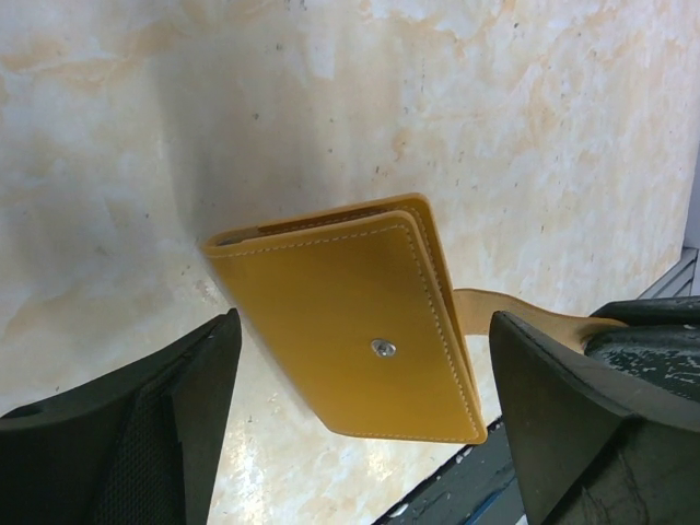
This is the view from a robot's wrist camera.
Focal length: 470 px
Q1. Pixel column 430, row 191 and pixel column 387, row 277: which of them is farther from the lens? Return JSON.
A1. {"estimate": "pixel column 430, row 191"}

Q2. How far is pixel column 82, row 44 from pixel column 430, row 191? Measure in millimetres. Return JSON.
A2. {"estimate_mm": 160}

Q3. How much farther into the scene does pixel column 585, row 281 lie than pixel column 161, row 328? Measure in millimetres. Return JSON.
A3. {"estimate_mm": 238}

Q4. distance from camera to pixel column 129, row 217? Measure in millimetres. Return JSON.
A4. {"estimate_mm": 149}

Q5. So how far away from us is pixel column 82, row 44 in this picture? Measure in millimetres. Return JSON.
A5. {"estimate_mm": 131}

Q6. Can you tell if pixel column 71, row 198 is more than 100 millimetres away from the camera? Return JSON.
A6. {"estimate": true}

